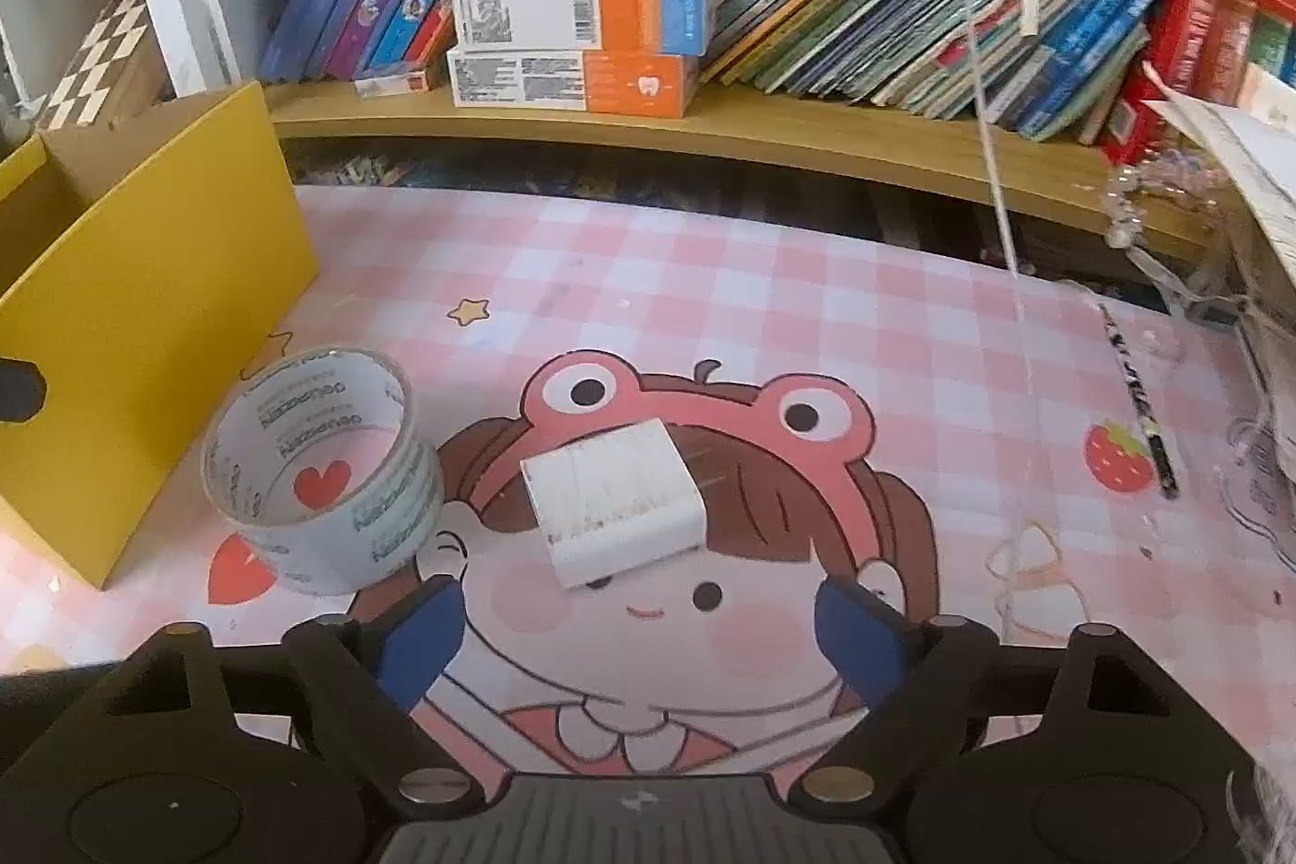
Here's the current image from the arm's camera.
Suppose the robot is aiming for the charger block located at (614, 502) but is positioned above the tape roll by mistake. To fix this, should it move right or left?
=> right
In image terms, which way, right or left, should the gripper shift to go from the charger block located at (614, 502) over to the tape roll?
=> left
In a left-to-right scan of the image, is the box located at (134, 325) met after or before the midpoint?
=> before
